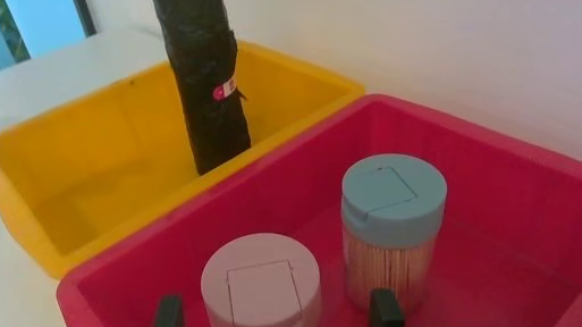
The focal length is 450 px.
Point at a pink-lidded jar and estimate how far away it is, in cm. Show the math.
Pixel: (262, 305)
Edges: (207, 309), (320, 309)
Span in pixels = 320 - 207 = 113 px
Physical span ≈ 4.6 cm
Depth = focal length × physical span / span in pixels = 450 × 4.6 / 113 = 18.3 cm
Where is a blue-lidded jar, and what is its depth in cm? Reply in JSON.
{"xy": [393, 228], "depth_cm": 20.5}
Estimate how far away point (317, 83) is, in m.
0.34
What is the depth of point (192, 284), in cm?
26.3
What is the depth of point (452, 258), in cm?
27.9
